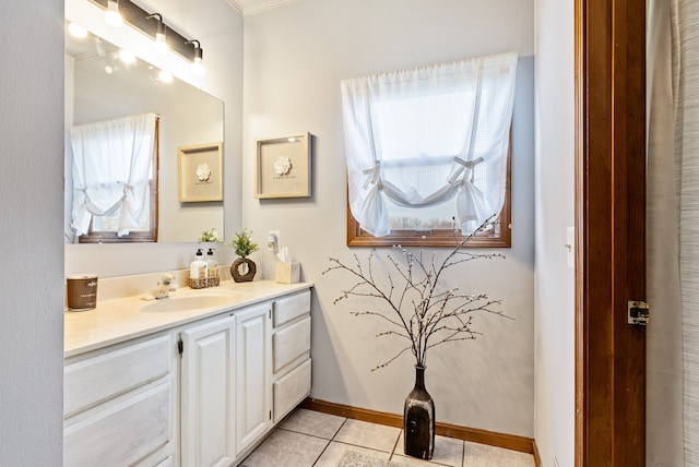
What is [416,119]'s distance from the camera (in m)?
1.90

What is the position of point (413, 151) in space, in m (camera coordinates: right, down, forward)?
(0.37, -0.48, 1.91)

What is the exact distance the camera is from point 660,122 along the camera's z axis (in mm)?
768

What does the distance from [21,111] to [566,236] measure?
4.60 feet

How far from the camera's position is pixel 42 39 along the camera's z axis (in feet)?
1.90

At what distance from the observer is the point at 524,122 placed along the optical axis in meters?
1.80

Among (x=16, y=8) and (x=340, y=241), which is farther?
(x=340, y=241)

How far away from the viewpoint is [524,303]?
5.86 feet

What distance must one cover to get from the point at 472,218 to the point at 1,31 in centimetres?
178

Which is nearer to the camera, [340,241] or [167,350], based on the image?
[167,350]

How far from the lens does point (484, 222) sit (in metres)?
1.77

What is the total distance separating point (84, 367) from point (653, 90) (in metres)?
1.67

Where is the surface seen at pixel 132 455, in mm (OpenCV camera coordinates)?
(-715, 733, 1082)

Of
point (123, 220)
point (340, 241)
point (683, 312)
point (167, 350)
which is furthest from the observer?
point (340, 241)

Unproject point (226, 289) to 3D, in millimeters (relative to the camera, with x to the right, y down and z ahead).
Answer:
(-723, 331, 1930)

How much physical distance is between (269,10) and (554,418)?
9.51ft

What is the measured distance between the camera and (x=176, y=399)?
1248mm

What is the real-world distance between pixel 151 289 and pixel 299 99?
1.51 meters

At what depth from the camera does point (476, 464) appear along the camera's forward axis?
66.2 inches

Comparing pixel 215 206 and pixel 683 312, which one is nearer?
pixel 683 312

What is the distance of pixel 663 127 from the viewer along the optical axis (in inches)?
30.1

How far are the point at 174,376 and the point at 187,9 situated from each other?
2.10 metres

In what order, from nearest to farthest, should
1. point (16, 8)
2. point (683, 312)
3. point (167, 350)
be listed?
point (16, 8), point (683, 312), point (167, 350)
